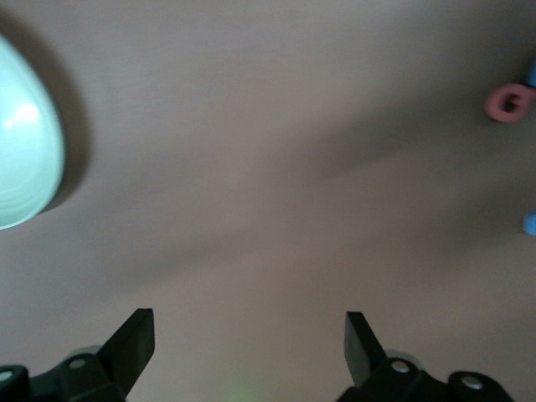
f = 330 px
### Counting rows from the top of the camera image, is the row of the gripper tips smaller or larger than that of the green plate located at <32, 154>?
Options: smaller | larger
larger

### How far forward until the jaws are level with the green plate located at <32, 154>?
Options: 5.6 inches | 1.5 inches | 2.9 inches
5.6 inches

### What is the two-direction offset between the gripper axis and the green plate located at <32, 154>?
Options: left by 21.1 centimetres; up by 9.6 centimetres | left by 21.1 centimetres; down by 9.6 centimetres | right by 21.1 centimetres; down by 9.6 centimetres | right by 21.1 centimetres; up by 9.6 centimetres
left by 21.1 centimetres; up by 9.6 centimetres

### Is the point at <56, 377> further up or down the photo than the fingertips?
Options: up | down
down

